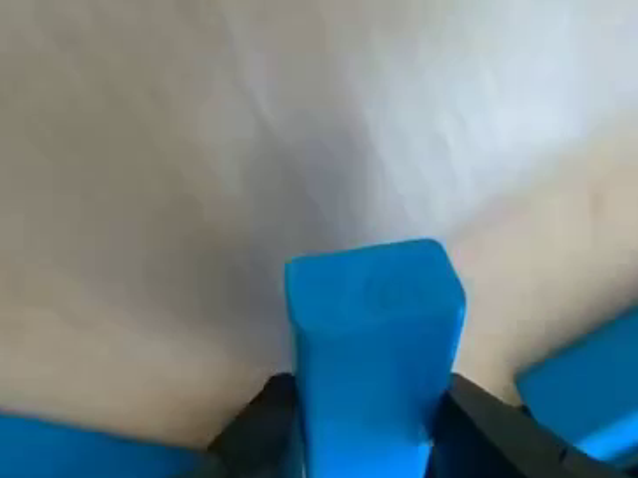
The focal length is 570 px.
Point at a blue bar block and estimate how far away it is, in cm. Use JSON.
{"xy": [373, 296], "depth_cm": 7.9}
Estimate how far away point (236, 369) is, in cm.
12.2
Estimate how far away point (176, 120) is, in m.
0.081
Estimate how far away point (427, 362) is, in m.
0.084
